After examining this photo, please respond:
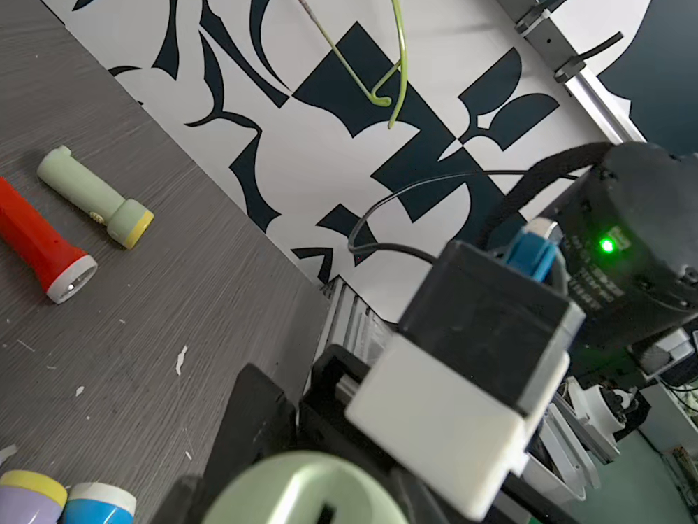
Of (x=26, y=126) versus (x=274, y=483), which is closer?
(x=274, y=483)

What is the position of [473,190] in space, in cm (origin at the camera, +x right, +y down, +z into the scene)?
(18.1, -10.2, 73.2)

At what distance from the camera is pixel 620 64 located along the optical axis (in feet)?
2.064

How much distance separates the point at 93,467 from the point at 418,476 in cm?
35.4

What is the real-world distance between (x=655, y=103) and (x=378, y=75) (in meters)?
0.351

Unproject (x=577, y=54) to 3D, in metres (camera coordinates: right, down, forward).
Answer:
(0.275, -0.240, 0.609)

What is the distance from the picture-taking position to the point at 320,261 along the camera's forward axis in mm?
828

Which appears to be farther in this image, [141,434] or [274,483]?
[141,434]

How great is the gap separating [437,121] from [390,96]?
7.5 centimetres

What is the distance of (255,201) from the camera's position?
792mm

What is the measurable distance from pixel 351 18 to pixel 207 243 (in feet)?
1.151

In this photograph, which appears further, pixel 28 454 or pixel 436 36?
pixel 436 36

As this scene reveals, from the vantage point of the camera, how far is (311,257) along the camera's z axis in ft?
2.717

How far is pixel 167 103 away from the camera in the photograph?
0.730 meters

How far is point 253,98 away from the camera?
27.87 inches

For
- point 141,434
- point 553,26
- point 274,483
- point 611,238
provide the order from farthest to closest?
point 553,26 > point 141,434 > point 611,238 > point 274,483

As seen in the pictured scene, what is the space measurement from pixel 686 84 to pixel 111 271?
72.0cm

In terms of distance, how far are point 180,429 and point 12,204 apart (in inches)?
9.84

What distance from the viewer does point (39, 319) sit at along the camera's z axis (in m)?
0.389

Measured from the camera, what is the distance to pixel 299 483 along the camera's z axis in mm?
69

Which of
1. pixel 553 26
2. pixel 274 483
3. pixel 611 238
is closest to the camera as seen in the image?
pixel 274 483

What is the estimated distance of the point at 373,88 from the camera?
679mm

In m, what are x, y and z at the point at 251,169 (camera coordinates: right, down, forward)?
(-0.166, -0.146, 0.765)
